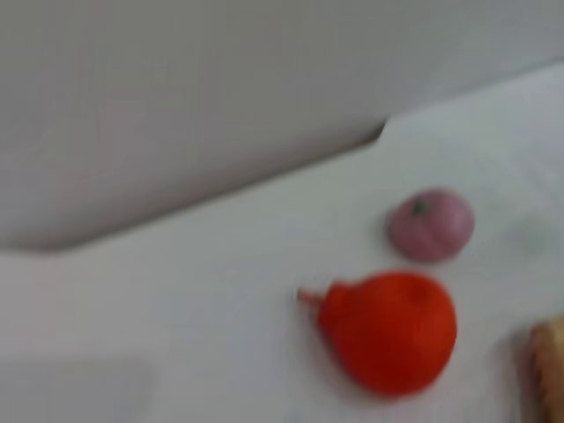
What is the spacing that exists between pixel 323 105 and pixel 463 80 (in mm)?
217

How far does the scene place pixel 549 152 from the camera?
0.60 metres

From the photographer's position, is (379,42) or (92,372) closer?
(92,372)

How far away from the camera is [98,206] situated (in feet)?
1.26

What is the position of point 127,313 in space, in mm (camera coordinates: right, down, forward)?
(-97, 65, 351)

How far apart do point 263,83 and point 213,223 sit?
0.11 metres

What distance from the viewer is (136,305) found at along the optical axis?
14.02 inches

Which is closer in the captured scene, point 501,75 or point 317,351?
point 317,351

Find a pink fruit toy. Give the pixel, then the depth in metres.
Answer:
(431, 226), 0.423 metres

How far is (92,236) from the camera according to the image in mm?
407

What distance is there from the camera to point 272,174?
492 millimetres

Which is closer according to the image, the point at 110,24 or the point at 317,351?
the point at 110,24

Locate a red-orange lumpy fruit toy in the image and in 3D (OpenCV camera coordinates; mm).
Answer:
(392, 330), at (70, 70, 324)

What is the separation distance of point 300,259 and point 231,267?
5.6 cm

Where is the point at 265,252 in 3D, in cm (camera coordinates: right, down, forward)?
(-0.8, 3.0, 41.2)

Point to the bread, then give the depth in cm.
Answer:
(552,365), 38.2 cm

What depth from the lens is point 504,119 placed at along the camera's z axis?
619 mm

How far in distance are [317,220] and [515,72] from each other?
382mm

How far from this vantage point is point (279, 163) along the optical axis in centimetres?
48.6

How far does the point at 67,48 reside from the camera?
0.899 feet
